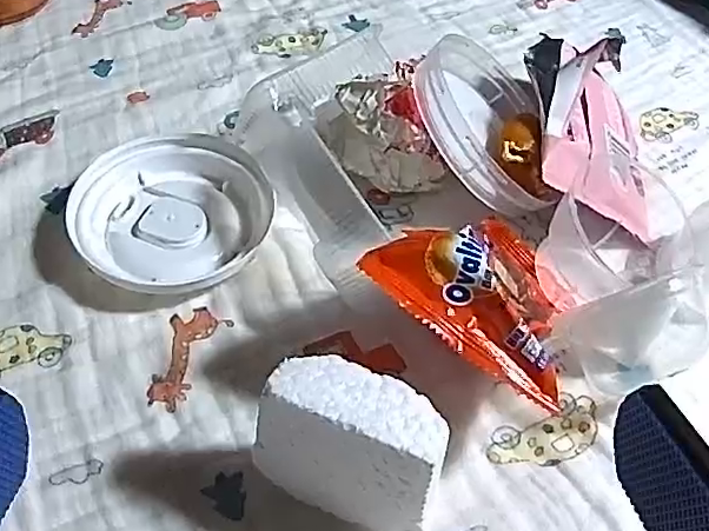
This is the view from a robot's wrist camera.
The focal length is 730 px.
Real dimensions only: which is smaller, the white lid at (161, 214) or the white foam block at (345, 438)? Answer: the white foam block
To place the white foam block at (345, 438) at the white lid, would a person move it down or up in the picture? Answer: up
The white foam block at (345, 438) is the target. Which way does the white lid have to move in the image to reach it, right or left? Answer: right
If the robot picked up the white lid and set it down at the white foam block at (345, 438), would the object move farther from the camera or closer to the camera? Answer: closer
